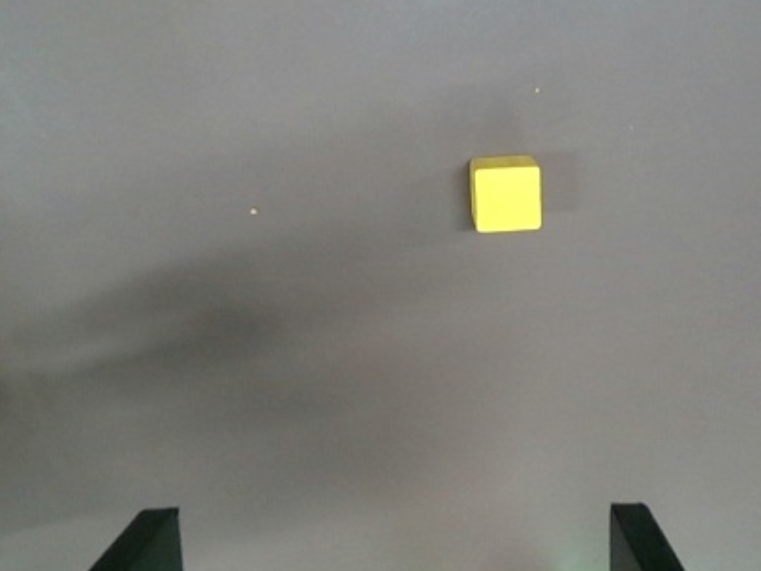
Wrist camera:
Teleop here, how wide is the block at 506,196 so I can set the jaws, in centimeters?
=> 5.3 cm
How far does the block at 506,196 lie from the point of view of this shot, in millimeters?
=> 545 mm
